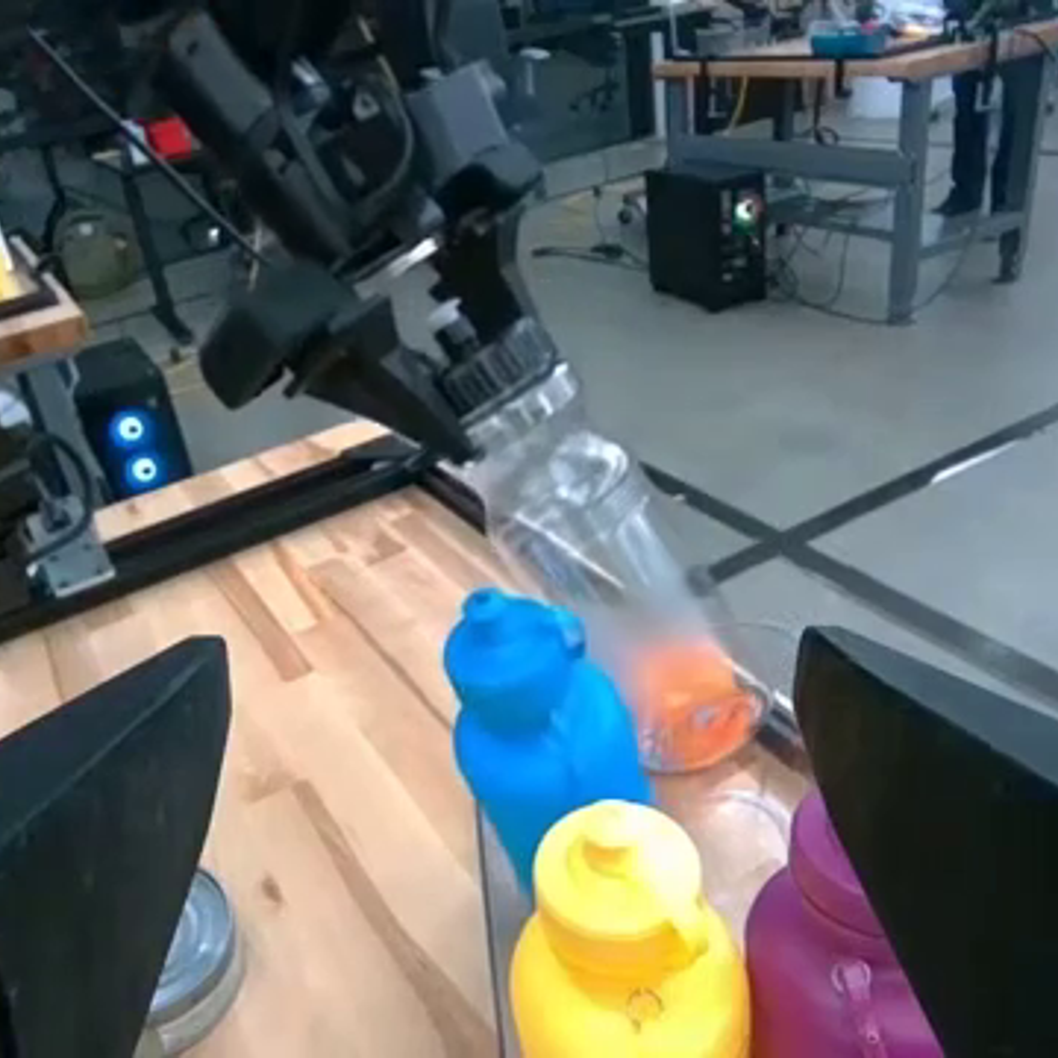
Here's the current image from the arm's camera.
### Compared to 0.8 feet, is the computer tower seen at column 706, row 207 wider? Yes or no?
yes

### Give me the depth of the computer tower seen at column 706, row 207. Give it in feet. Reply in plain English.
Roughly 11 feet.

